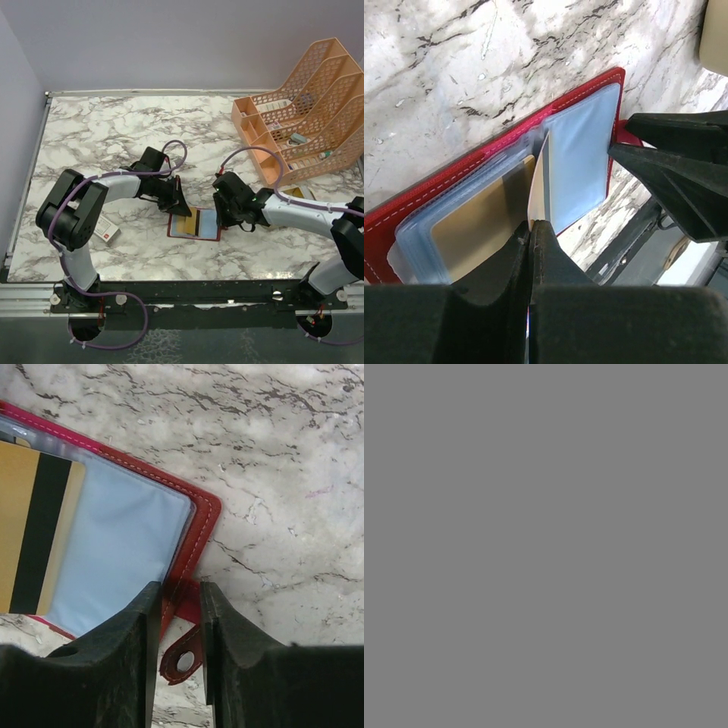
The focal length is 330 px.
camera range to the card holder located at column 199, row 516 = 14.4 centimeters
distance the surface at column 248, row 586 to the card holder located at column 199, row 516 = 4.1 centimeters
the surface at column 151, row 460 depth from viewpoint = 14.1 centimeters
the surface at column 342, row 431 depth value = 12.2 centimeters
the surface at column 112, row 429 range from camera = 13.9 centimeters
Distance (the surface at column 297, row 553, the surface at column 112, row 429) = 9.6 centimeters
the surface at column 345, row 475 z-depth = 12.8 centimeters
